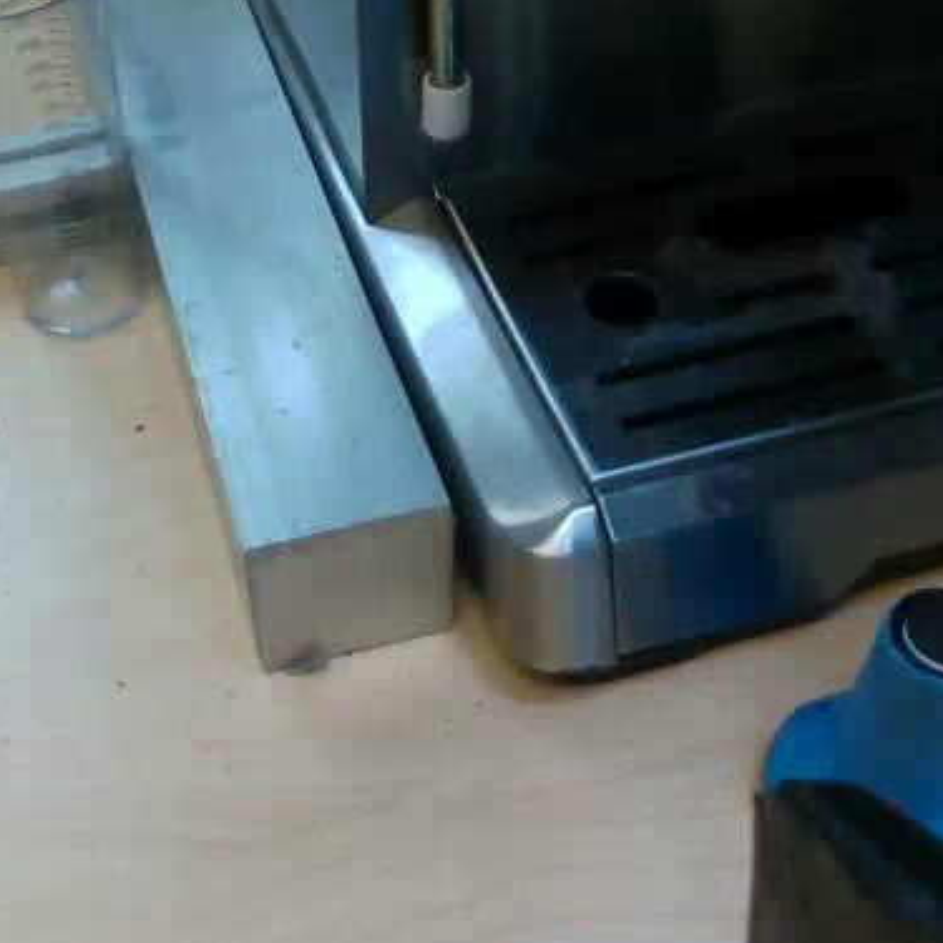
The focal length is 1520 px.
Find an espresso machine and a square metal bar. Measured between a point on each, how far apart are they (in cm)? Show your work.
Espresso machine: pixel (735, 313), depth ≈ 37.7 cm
Square metal bar: pixel (270, 360), depth ≈ 39.1 cm
Difference in the image plane ≈ 11.5 cm
Depth difference = 39.1 - 37.7 = 1.4 cm
Distance = sqrt(difference in the image plane^2 + depth difference^2) = sqrt(11.5^2 + 1.4^2) = 11.6 cm
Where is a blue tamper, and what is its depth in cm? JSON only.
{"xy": [906, 720], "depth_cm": 30.6}
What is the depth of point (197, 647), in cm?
40.1
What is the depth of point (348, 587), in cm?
37.2
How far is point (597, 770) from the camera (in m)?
0.366
